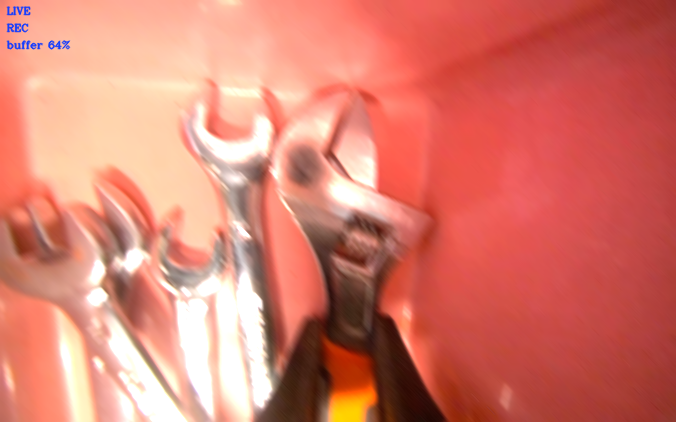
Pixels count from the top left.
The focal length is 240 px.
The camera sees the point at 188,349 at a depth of eight centimetres.
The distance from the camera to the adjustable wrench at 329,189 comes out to eight centimetres.
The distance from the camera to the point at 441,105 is eight centimetres.
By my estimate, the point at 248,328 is eight centimetres from the camera.
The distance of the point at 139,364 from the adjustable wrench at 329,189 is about eight centimetres.
